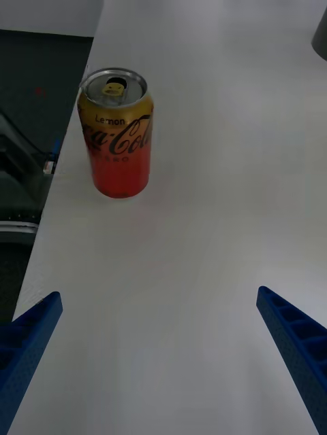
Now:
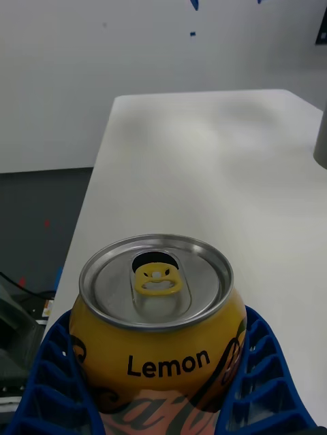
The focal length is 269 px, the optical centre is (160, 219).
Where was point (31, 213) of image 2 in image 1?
[25, 81]
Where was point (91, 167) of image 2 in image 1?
[92, 37]
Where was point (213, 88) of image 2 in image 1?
out of view
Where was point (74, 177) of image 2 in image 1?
[71, 47]
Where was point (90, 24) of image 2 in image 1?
out of view
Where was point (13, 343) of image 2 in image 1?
[24, 181]
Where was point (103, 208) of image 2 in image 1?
[111, 59]
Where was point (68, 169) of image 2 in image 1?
[64, 37]
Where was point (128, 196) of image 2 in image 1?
[134, 52]
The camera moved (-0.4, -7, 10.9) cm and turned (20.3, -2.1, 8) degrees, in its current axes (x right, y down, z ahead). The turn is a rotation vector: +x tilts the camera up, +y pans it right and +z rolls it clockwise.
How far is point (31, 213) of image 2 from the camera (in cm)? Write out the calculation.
Match in image 1: (25, 81)
Lens distortion: small
Corrected for the turn = (25, 81) rotated by (-20.3, 2.1, -8) degrees = (39, 204)
Shift in y = 204 - 213 = -9 px, too small to triangulate
Depth ≈ 174.6 cm
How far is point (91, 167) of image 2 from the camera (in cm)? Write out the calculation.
Match in image 1: (92, 37)
Lens distortion: too large to triangulate
Depth ≈ 220.4 cm
